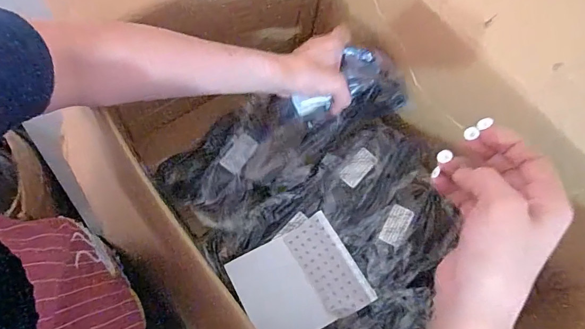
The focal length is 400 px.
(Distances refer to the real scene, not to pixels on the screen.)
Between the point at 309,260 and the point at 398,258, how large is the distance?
11.9 cm

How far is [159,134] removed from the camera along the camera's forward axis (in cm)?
63.0

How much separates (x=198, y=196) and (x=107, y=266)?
0.666 ft

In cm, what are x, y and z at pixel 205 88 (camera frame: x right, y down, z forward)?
(-9.6, -8.2, 43.2)

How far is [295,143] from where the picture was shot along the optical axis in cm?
56.7

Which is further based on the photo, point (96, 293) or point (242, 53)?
point (242, 53)

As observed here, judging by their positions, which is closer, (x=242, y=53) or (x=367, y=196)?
(x=242, y=53)

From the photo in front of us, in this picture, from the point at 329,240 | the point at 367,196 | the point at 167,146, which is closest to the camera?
the point at 329,240

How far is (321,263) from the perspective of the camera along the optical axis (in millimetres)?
503

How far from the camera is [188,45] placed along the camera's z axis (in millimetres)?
401

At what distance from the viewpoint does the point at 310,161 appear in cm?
57.8

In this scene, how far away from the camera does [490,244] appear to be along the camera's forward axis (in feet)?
0.860

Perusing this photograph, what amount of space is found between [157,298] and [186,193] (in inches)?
6.47

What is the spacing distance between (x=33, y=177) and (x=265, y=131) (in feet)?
1.130

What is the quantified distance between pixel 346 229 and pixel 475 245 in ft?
0.964

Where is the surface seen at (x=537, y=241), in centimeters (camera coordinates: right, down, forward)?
(15.2, 4.9, 26.1)

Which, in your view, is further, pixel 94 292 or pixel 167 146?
pixel 167 146

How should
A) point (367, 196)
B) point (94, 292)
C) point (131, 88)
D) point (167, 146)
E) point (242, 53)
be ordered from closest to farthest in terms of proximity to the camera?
point (94, 292)
point (131, 88)
point (242, 53)
point (367, 196)
point (167, 146)

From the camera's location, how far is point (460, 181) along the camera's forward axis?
1.030 feet

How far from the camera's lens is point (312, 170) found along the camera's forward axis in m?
0.580

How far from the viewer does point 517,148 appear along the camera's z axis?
1.044ft

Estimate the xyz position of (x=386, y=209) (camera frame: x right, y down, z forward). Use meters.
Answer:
(0.131, 0.064, 0.573)

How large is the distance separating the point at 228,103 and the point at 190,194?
0.180 metres
